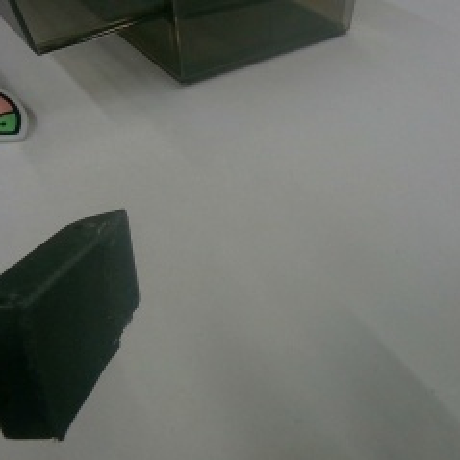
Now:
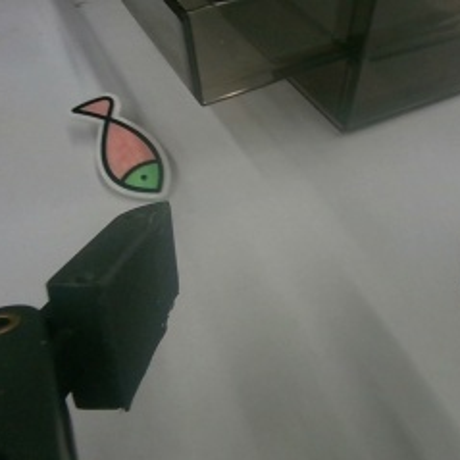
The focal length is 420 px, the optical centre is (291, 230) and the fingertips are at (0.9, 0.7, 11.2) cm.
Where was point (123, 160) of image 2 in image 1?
out of view
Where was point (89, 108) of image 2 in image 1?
out of view
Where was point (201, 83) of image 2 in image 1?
[28, 28]
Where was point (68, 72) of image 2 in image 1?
out of view
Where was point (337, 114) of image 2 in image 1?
[175, 67]
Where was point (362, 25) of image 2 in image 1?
out of view
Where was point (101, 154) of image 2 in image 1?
out of view
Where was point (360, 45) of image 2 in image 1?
[171, 6]
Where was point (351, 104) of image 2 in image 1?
[182, 57]
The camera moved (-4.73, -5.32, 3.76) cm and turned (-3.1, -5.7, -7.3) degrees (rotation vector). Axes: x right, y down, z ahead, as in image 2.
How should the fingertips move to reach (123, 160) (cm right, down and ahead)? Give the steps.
In image 1: out of view, so can't triangulate
Estimated depth: about 15.9 cm
Right of the camera = (x - centre x) * depth / focal length = (123 - 291) * 15.9 / 420 = -6.4 cm
Down from the camera = (y - centre y) * depth / focal length = (160 - 230) * 15.9 / 420 = -2.6 cm
From the fingertips = (right, down, depth) - fingertips = (-6.4, -2.6, 15.9) - (0.9, 0.7, 11.2) = (-7.3, -3.3, 4.7) cm
Between the fingers? no
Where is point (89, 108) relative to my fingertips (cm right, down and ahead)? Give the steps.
In image 1: out of view, so can't triangulate
Estimated depth: about 16.8 cm
Right of the camera = (x - centre x) * depth / focal length = (89 - 291) * 16.8 / 420 = -8.1 cm
Down from the camera = (y - centre y) * depth / focal length = (108 - 230) * 16.8 / 420 = -4.9 cm
From the fingertips = (right, down, depth) - fingertips = (-8.1, -4.9, 16.8) - (0.9, 0.7, 11.2) = (-9.0, -5.6, 5.6) cm
Between the fingers? no
